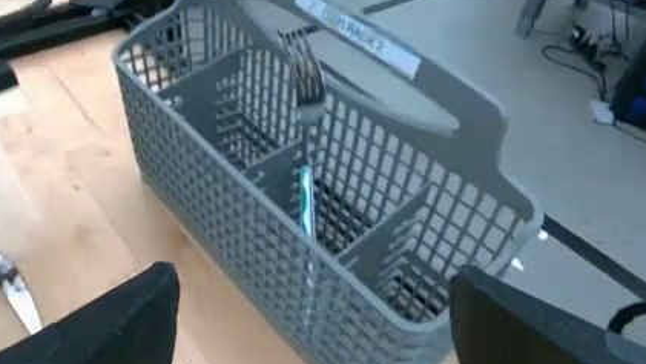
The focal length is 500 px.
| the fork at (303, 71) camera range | 0.33 metres. |
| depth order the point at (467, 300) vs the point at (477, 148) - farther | The point at (477, 148). |
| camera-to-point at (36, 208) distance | 0.42 metres. |
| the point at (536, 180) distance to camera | 1.81 metres. |
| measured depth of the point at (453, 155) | 0.28 metres. |
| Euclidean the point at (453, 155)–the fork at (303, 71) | 0.12 metres. |
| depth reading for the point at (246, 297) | 0.38 metres. |
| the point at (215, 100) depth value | 0.40 metres. |
